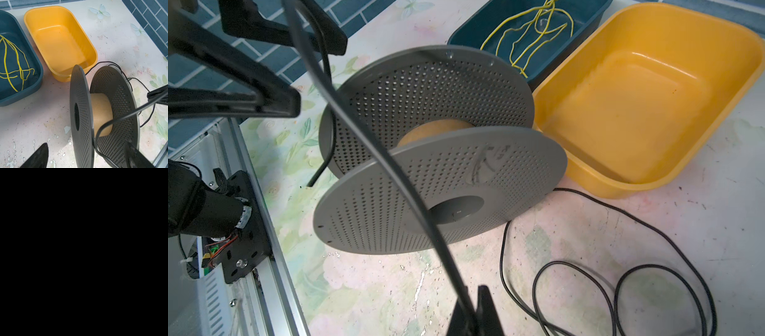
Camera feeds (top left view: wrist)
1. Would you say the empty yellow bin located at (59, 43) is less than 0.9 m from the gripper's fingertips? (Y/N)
Y
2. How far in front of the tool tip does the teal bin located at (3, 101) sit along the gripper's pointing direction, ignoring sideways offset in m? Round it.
Approx. 0.11 m.
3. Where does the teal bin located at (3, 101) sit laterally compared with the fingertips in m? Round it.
Roughly 0.18 m to the left for the teal bin located at (3, 101).
